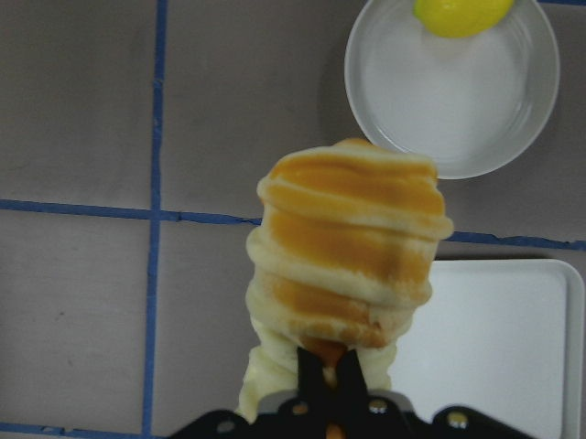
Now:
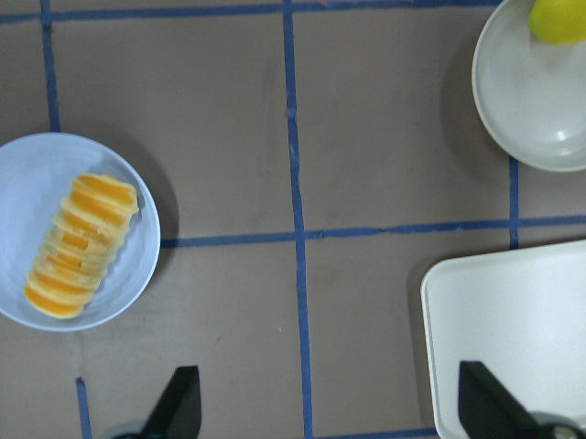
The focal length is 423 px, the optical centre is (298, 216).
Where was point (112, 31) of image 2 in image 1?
out of view
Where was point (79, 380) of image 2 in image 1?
out of view
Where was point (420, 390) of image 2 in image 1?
out of view
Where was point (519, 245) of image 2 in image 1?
hidden
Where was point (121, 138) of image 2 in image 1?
out of view
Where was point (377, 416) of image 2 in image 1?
out of view
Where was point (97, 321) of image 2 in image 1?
out of view
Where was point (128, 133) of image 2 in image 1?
out of view
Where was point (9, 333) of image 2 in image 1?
out of view
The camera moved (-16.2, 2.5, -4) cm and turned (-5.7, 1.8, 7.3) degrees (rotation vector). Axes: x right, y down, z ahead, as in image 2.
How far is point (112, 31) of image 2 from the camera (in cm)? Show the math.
Same point in image 1: out of view, so can't triangulate
Depth by eye ≈ 43.2 cm
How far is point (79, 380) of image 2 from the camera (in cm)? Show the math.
Same point in image 1: out of view, so can't triangulate
Depth by eye ≈ 49.6 cm
